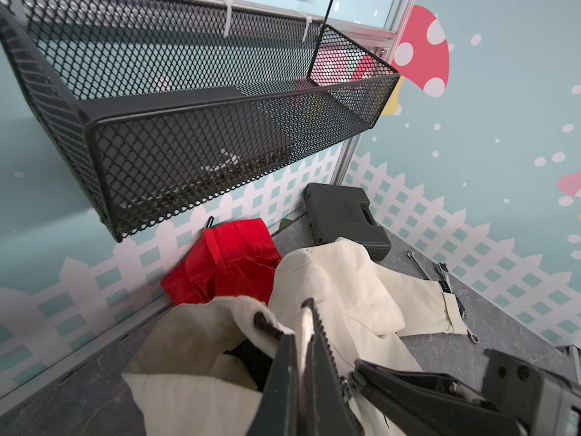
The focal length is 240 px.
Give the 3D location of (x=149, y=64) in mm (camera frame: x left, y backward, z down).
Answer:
(139, -242, -141)

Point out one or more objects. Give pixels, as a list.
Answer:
- raised collar (247, 306)

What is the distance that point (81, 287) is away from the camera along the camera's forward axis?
35.5 centimetres

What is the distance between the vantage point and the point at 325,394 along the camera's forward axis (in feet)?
0.22

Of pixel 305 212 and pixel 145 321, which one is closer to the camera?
pixel 145 321

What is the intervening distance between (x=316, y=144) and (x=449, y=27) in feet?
1.65

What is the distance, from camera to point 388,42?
559mm

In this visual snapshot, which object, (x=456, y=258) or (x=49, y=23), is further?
(x=456, y=258)

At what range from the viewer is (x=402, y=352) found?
43.7 centimetres

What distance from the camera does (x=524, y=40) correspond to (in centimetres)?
44.1

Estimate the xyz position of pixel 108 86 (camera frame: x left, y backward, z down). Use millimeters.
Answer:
(168, -230, -114)

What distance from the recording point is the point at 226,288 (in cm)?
42.5

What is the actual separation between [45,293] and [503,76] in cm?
84.8

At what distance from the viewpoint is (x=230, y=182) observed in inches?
7.97

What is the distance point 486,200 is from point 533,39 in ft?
1.03

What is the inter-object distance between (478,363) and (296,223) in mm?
495

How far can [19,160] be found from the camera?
23.8cm

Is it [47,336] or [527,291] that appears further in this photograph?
[527,291]
